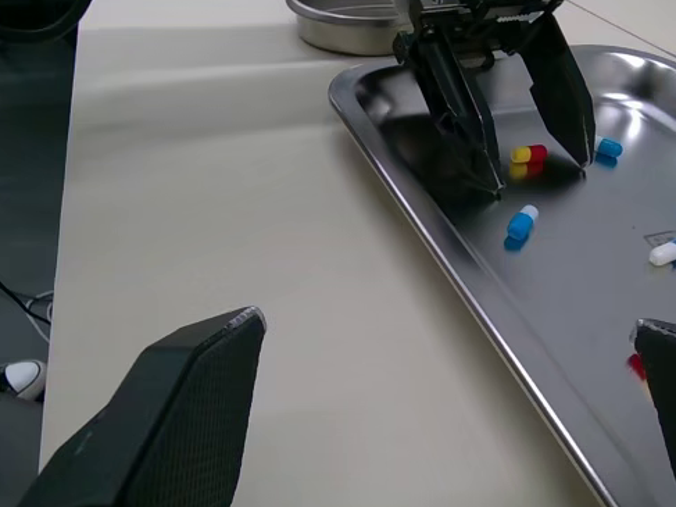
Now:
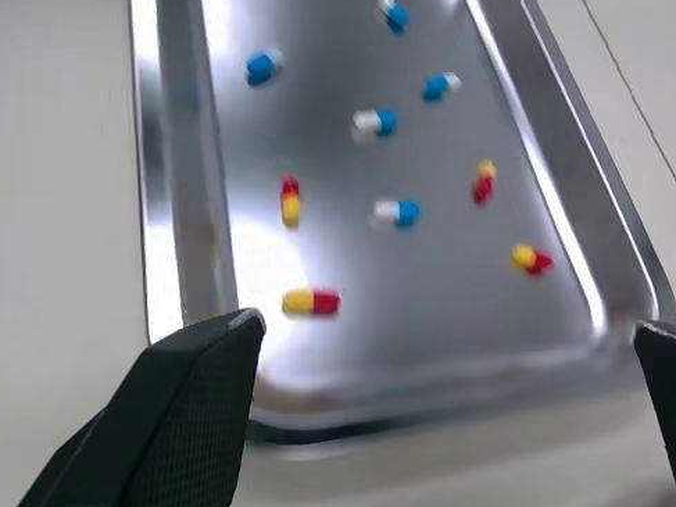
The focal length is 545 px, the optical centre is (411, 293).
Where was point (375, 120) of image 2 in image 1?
[666, 249]
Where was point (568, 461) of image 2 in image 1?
out of view
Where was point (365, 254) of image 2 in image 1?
out of view
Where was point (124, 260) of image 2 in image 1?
[503, 490]
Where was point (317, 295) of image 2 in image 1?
out of view
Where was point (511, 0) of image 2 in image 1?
out of view
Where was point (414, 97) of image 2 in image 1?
out of view
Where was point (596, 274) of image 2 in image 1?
out of view
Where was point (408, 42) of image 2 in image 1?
[632, 172]
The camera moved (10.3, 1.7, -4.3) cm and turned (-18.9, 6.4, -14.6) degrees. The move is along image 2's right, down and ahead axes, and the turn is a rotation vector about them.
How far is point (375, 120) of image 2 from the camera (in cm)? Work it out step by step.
In image 1: (666, 249)
Lens distortion: small
Corrected for the turn = (666, 249) rotated by (18.9, -6.4, 14.6) degrees = (635, 127)
Disparity in x = 635 − 375 = 260 px
Pixels from centre = 635 − 411 = 224 px
Depth = (focal length × move right − pixels from centre × move ahead) ÷ disparity = (545 × 10.3 − 224 × (-4.3)) ÷ 260 = (5613.5 − (-963.2)) ÷ 260 = 6576.7 ÷ 260 = 25.3 cm
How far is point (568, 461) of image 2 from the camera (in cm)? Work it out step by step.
In image 1: out of view, so can't triangulate
Depth ≈ 20.7 cm
